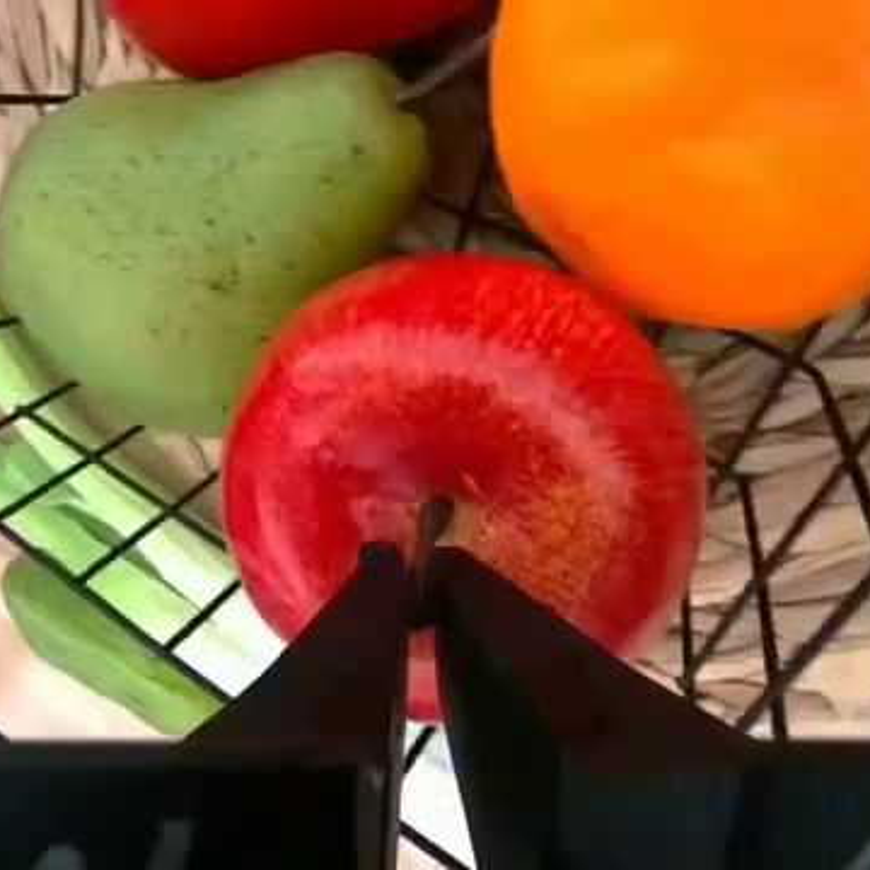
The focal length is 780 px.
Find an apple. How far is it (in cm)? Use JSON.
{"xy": [467, 472], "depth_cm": 11.5}
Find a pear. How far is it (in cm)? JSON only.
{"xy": [199, 218], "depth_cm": 14.9}
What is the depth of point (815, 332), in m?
0.153
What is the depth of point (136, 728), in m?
0.398
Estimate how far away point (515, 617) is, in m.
0.081
